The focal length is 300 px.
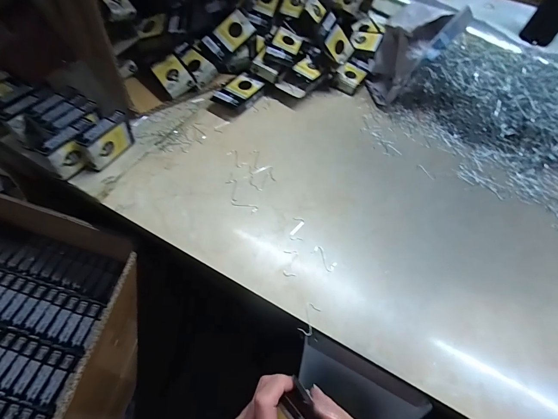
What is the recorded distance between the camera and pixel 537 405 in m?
0.322

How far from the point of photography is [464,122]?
0.535 m

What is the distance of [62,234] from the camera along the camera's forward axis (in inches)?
20.27

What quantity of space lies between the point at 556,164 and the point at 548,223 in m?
0.133

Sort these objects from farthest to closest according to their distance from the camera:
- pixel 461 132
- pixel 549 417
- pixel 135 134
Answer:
pixel 461 132
pixel 135 134
pixel 549 417

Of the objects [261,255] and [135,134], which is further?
[135,134]

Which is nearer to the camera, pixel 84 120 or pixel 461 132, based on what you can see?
pixel 84 120

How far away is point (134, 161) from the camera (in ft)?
1.451

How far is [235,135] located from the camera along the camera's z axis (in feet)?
1.610

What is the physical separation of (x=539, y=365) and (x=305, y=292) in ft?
0.930

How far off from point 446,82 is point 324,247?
1.324 ft

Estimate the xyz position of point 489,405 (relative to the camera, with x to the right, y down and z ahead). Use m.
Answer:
(0.224, 0.208, 0.320)

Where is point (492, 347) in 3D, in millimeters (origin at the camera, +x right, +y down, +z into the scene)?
(250, 161, 352)

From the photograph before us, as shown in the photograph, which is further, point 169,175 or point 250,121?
point 250,121

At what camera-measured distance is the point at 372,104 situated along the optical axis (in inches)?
22.74

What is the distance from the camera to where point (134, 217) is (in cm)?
38.8

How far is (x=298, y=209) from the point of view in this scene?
0.425 meters

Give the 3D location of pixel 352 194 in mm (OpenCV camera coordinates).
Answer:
(110, -23, 448)

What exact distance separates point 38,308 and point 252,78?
51.6 cm

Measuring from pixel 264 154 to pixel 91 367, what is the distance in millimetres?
354

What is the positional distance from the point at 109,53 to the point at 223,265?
0.312 m

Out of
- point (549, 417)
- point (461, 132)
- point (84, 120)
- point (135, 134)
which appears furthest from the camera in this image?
point (461, 132)

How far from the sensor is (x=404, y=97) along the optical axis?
597 mm
